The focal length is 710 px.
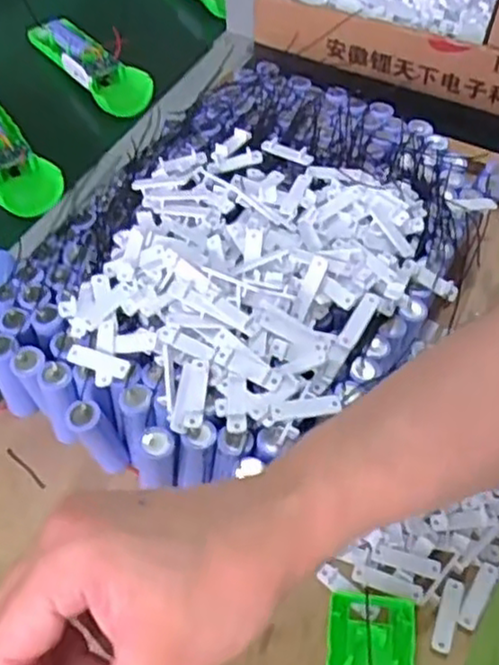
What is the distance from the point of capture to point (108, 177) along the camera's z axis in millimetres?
477

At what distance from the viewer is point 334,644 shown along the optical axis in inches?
13.73

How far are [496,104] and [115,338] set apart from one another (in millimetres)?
405

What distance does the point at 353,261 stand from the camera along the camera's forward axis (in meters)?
0.403

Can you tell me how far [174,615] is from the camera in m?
0.222

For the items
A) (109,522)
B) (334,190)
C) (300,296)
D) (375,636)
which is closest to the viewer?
(109,522)

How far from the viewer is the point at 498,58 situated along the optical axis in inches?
22.32

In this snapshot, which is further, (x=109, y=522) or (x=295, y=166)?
(x=295, y=166)

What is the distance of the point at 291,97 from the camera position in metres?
0.544

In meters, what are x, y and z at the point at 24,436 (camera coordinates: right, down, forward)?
(-0.136, 0.063, 0.442)

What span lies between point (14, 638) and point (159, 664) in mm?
45

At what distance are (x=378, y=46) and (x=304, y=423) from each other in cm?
39.6

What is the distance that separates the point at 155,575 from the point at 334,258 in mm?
232

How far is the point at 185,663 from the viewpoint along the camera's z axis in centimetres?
22.3

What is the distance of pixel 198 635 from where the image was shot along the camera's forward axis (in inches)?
8.80

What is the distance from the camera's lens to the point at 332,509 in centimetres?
25.1

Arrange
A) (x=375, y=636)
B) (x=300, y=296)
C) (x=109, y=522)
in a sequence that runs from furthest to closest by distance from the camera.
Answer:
(x=300, y=296) → (x=375, y=636) → (x=109, y=522)

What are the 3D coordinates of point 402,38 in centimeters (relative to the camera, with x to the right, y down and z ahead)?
(13.1, -25.2, 60.1)

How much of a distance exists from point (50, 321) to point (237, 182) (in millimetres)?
150

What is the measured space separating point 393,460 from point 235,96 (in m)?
0.373

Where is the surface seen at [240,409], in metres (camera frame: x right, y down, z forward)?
(-0.004, 0.039, 0.359)

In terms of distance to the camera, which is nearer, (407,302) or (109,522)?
(109,522)
